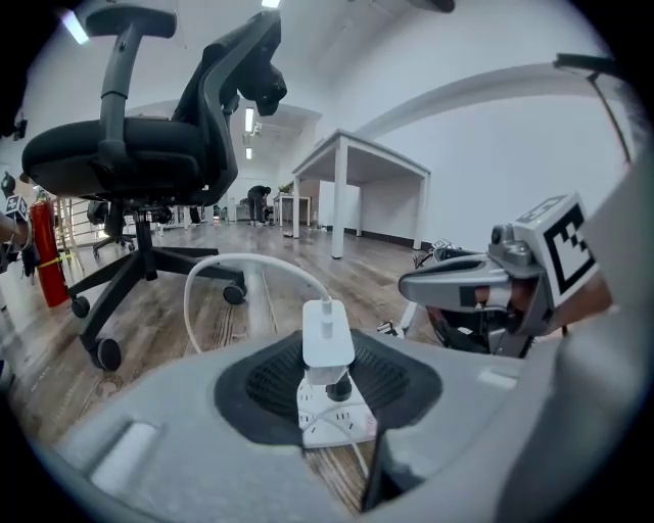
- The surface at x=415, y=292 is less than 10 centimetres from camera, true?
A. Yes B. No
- B.
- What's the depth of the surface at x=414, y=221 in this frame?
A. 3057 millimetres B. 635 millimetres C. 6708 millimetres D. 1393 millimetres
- D.
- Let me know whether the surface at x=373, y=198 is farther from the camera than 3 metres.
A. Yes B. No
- B.
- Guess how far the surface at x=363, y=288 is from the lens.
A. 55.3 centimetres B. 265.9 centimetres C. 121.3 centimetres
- A.
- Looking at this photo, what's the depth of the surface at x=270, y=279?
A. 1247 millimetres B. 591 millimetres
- B.
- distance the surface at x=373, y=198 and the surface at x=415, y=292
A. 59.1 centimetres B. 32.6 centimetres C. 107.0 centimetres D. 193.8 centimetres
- D.
